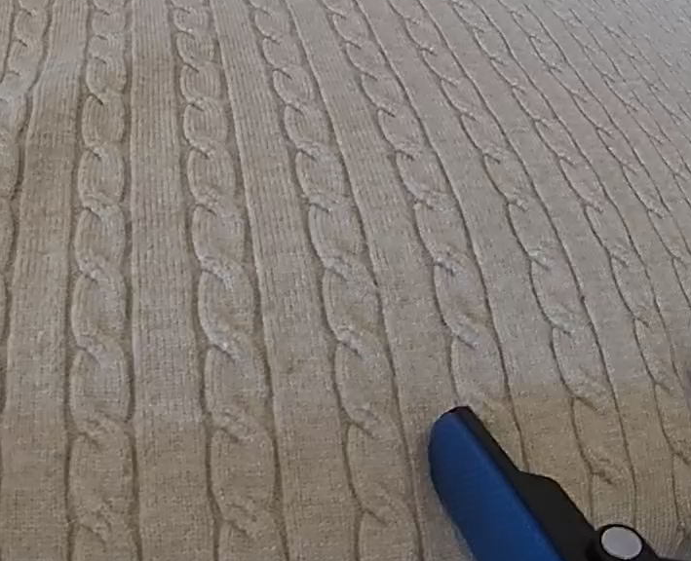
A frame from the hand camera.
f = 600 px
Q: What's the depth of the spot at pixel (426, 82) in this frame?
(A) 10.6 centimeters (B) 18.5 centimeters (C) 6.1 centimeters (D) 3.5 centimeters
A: B
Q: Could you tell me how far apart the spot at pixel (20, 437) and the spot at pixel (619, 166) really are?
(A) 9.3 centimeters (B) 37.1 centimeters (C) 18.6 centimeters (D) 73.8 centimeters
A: C
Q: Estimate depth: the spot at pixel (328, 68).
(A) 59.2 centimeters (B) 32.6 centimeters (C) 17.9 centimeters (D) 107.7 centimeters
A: C
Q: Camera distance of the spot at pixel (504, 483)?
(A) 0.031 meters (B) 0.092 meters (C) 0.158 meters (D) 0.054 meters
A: B
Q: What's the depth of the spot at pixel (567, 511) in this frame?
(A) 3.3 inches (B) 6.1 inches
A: A
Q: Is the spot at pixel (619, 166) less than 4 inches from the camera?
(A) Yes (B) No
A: B
